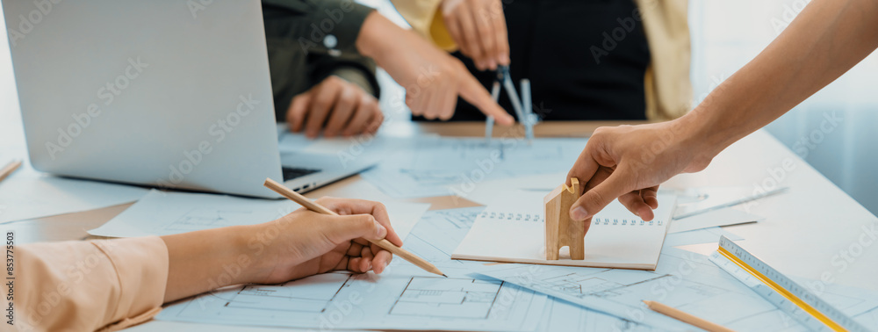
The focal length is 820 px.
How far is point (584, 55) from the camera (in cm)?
146.8
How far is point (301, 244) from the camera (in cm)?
69.4
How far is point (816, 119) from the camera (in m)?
1.63
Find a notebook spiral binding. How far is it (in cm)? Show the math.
Location: (540, 219)
Opposite edges: (478, 215), (663, 222)
Apparent size = √((663 - 478)² + (222 - 215)²) = 185 px
Actual size ≈ 19.0 cm
Depth = focal length × actual size / apparent size = 820 × 19.0 / 185 = 84.2 cm
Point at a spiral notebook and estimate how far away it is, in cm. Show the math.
Location: (602, 238)
Opposite edges: (467, 234), (664, 236)
Apparent size = √((664 - 467)² + (236 - 234)²) = 197 px
Actual size ≈ 18.8 cm
Depth = focal length × actual size / apparent size = 820 × 18.8 / 197 = 78.3 cm
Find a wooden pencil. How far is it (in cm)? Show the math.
Location: (330, 212)
Opposite edges: (265, 180), (446, 277)
Apparent size = √((446 - 265)² + (277 - 180)²) = 205 px
Actual size ≈ 17.6 cm
Depth = focal length × actual size / apparent size = 820 × 17.6 / 205 = 70.4 cm
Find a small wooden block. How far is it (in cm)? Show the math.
Location: (564, 222)
Opposite edges: (561, 184), (571, 258)
Apparent size = √((571 - 561)² + (258 - 184)²) = 75 px
Actual size ≈ 6.6 cm
Depth = focal length × actual size / apparent size = 820 × 6.6 / 75 = 72.2 cm
